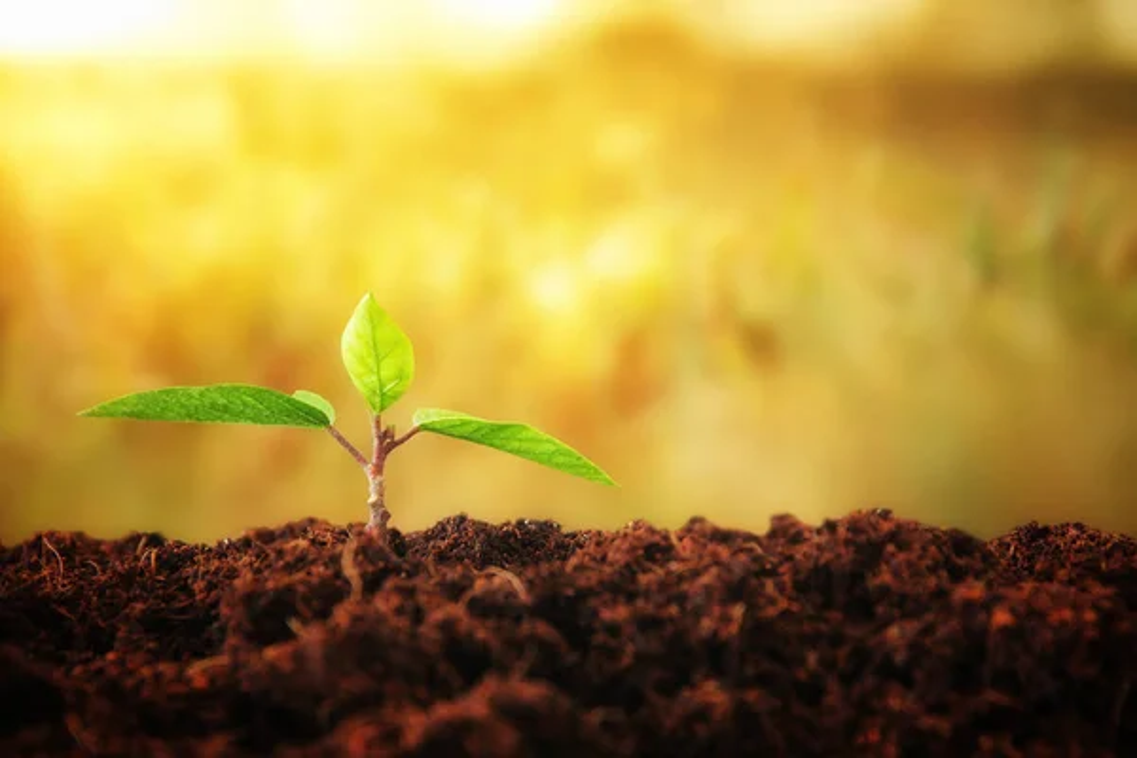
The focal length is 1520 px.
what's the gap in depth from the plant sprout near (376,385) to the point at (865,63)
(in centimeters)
11.9 cm.

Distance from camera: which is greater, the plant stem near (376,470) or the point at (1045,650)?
The plant stem near (376,470).

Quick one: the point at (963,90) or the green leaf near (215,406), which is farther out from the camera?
The point at (963,90).

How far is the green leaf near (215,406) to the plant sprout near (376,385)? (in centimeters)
4.0 cm.

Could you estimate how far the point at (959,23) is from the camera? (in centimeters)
49.8 cm.

